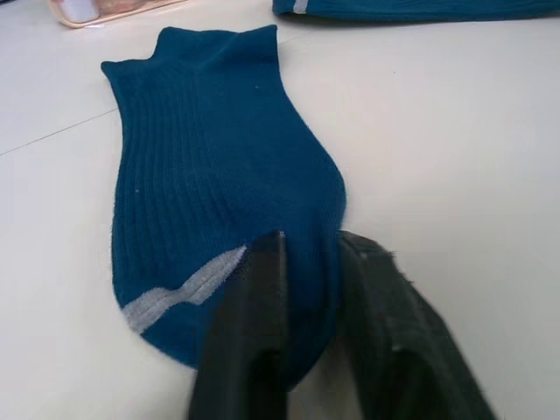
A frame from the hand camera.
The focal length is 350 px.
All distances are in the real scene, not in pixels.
**Question:** Now find how far pixel (286, 159) is from pixel (346, 355). Roughly is fine. Say it as you would aloud.
**Answer:** seven centimetres

**Question:** Depth estimate for pixel (386, 191), please. Roughly is fine. Say it as you would aloud.
**Answer:** twelve centimetres

**Question:** Pixel (101, 391) — depth? Roughly is fine. Say it as you would aloud.
**Answer:** eight centimetres

**Question:** What is the distance between pixel (101, 391) and pixel (222, 54), measured point to point? Roughly is fine. Say it as you would aloud.
**Answer:** sixteen centimetres

